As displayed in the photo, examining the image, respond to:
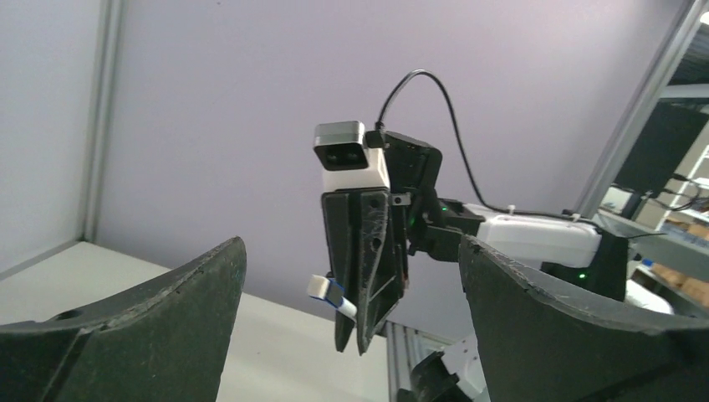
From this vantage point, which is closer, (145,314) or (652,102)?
(145,314)

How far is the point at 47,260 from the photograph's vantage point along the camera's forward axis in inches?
27.27

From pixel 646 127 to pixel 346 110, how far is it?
0.689 metres

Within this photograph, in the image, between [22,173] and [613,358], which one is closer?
[613,358]

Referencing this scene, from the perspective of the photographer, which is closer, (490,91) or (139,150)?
(490,91)

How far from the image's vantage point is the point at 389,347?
2.546ft

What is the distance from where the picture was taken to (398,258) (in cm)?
31.6

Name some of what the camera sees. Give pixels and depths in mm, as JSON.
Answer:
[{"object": "capped pen", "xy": [330, 291], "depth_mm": 214}]

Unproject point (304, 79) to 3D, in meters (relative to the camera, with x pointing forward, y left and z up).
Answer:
(0.728, 0.105, 0.250)

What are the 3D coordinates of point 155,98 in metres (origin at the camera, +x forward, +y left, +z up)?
(0.747, 0.422, 0.218)

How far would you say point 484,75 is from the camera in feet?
2.346

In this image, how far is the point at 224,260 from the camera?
0.124m

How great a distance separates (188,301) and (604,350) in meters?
0.097

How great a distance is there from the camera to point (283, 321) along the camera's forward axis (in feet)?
2.462

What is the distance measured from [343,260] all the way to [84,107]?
28.30 inches

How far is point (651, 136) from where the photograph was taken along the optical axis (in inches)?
32.22

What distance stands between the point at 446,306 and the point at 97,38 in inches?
36.46

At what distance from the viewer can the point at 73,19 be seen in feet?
2.051
